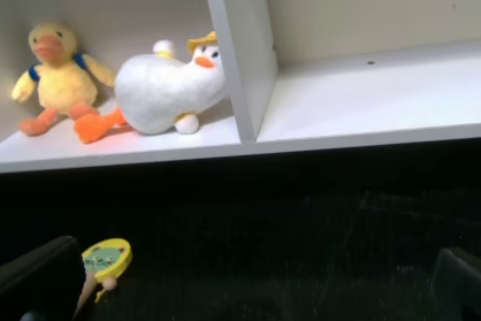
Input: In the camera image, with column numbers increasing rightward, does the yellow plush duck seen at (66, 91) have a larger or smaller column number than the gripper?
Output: Smaller.
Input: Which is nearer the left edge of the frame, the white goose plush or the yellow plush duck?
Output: The yellow plush duck.
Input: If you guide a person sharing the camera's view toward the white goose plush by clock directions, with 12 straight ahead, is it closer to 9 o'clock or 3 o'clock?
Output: 9 o'clock.
